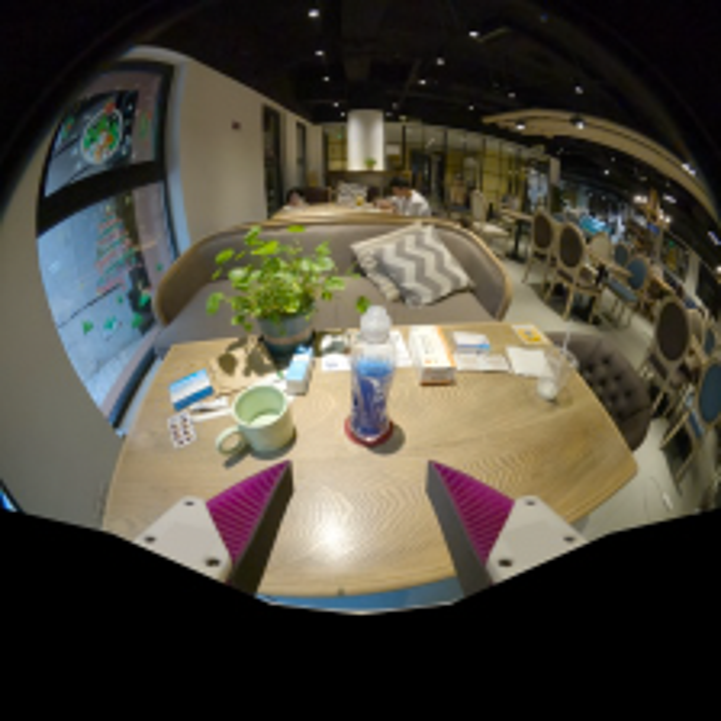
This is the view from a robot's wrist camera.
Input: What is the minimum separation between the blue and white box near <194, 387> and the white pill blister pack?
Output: 1.5 cm
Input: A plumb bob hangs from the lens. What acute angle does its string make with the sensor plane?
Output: 40 deg
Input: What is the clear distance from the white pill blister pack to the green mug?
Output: 5.4 cm
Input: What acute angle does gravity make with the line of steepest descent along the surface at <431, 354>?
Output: 90 deg
